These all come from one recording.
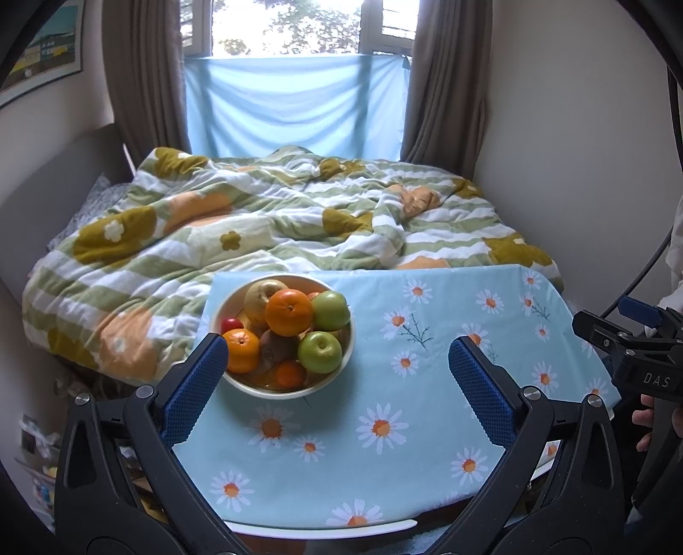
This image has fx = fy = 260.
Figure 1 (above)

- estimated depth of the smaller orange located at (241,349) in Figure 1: 0.287 meters
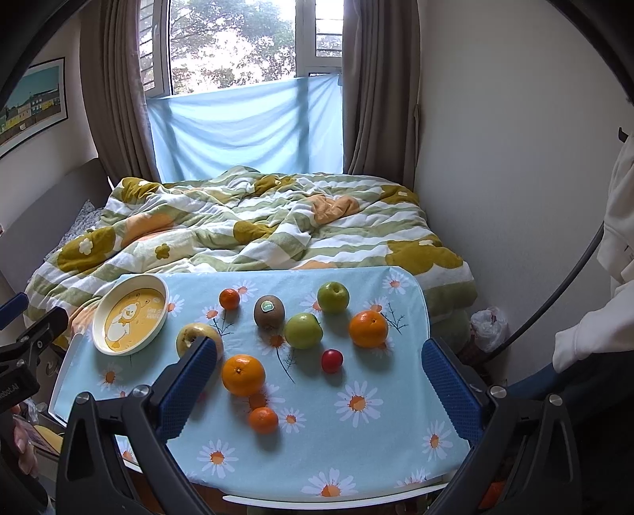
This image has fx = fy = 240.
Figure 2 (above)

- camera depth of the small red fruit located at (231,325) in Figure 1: 0.336 meters
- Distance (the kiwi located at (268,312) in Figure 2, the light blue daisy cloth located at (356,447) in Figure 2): 0.233 meters
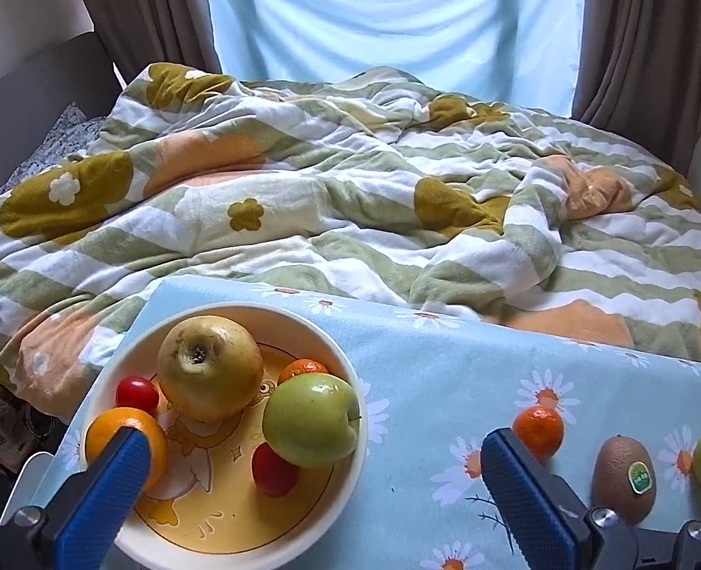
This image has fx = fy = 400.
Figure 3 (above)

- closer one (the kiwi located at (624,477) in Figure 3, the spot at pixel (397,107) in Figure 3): The kiwi located at (624,477) in Figure 3
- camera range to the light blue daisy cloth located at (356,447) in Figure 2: 0.244 meters
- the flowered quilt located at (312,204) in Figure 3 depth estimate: 0.684 meters
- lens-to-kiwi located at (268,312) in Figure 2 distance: 0.365 meters
